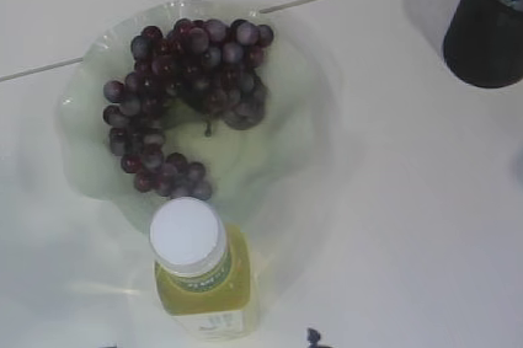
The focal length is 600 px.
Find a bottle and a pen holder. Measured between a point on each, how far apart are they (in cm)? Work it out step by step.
Bottle: at (202, 269), depth ≈ 32.5 cm
Pen holder: at (494, 42), depth ≈ 49.0 cm
Offset across the image ≈ 29.1 cm
Depth offset = 49.0 - 32.5 = 16.5 cm
Total distance = √(offset across the image² + depth offset²) = √(29.1² + 16.5²) = 33.5 cm
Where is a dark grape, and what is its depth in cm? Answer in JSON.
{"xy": [142, 46], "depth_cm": 51.3}
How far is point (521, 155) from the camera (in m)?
0.521
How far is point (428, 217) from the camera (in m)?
0.514
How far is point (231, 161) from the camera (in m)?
0.550
